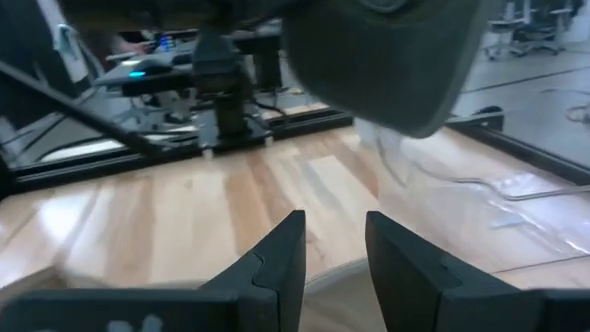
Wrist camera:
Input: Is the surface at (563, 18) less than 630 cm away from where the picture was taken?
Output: Yes
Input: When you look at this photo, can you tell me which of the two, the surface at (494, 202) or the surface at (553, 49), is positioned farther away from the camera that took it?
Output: The surface at (553, 49) sits farther back.
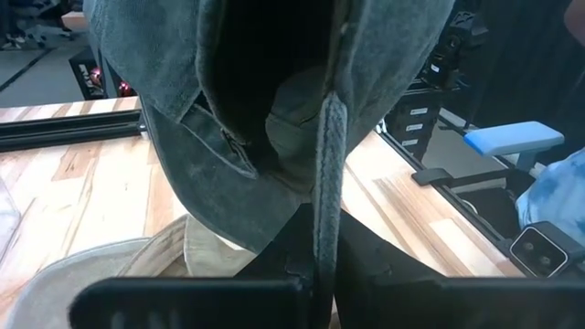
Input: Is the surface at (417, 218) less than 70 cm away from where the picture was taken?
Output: Yes
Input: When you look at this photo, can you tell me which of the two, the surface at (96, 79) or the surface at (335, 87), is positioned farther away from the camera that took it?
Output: The surface at (96, 79) sits farther back.
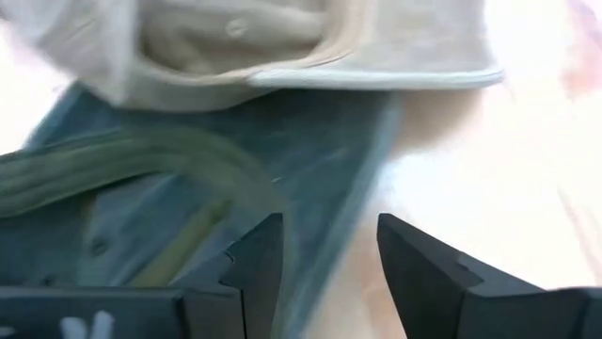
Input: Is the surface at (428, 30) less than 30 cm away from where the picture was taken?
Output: Yes
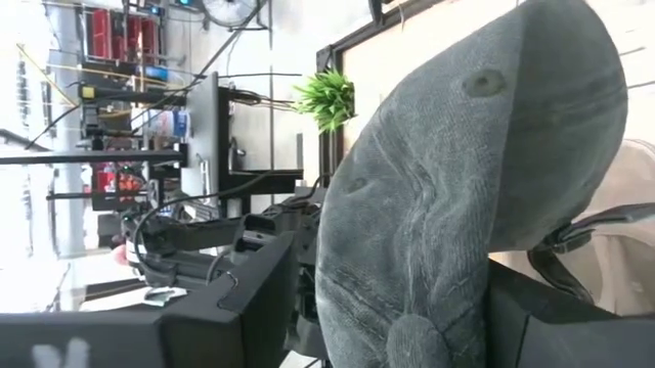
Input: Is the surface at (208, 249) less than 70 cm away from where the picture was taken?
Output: Yes
